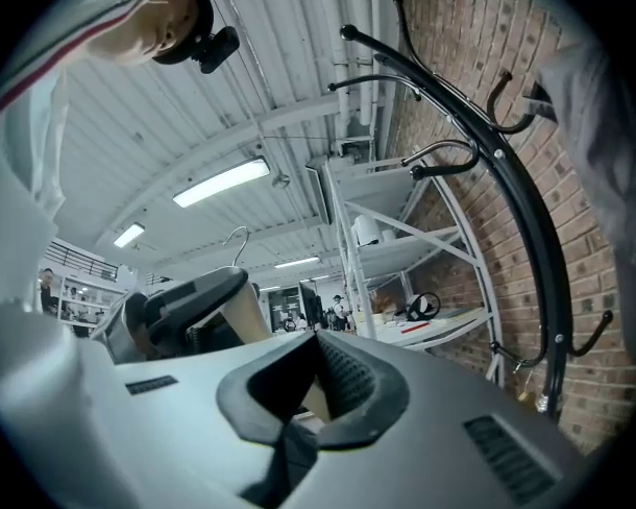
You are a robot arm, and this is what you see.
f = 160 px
<question>I want to know how far the spot at (339, 132) is from the camera. In m, please. Roughly is fine. Reply in plain English.</question>
<answer>Around 1.2 meters.</answer>
<question>I want to know how far the spot at (261, 198) is from the camera. In m, please. Roughly is fine. Reply in plain English.</question>
<answer>Around 2.3 meters.</answer>
<question>I want to know how far the spot at (297, 264) is from the camera. In m, please. Roughly is fine. Reply in plain English.</question>
<answer>Around 4.1 meters.</answer>
<question>I want to know how far the spot at (199, 244) is from the camera. In m, please. Roughly is fine. Reply in plain English.</question>
<answer>Around 3.1 meters.</answer>
<question>I want to know how far the spot at (270, 203) is from the camera. In m, please. Roughly is fine. Reply in plain English.</question>
<answer>Around 2.5 meters.</answer>
<question>I want to know how far the spot at (389, 123) is from the camera. In m, please. Roughly is fine. Reply in plain English.</question>
<answer>Around 1.1 meters.</answer>
<question>How much distance separates the camera from the spot at (218, 177) in m? Roughly is fine. Reply in plain English.</question>
<answer>1.3 meters.</answer>
